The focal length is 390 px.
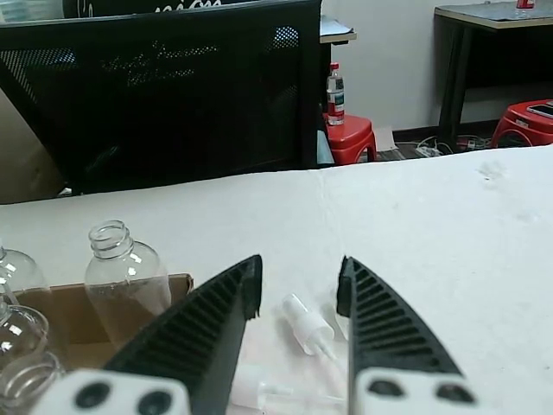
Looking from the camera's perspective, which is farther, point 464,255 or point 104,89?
point 104,89

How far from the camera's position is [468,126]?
5.432 feet

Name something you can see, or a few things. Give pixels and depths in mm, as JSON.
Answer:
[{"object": "loose spray tops", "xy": [308, 325], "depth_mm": 256}, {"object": "table", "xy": [450, 226], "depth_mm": 353}]

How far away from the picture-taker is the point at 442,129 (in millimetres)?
1638

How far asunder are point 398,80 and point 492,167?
131.5 cm

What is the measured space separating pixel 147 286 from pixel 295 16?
39.5 centimetres

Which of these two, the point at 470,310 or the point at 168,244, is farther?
the point at 168,244

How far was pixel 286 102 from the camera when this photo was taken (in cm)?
55.6

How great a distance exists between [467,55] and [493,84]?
173 mm

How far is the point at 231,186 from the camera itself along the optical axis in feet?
1.501

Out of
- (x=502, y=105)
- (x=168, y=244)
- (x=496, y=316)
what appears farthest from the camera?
(x=502, y=105)

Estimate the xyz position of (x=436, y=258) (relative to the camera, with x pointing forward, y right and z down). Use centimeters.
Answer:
(32.0, 13.3, 4.4)

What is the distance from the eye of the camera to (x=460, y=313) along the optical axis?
0.271 m

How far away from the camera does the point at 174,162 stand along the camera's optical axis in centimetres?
60.1

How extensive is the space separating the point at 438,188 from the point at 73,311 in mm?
349

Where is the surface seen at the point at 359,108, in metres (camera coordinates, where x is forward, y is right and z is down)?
(1.682, 0.375, -0.406)

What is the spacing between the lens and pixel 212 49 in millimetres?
503

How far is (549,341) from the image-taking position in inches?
9.65
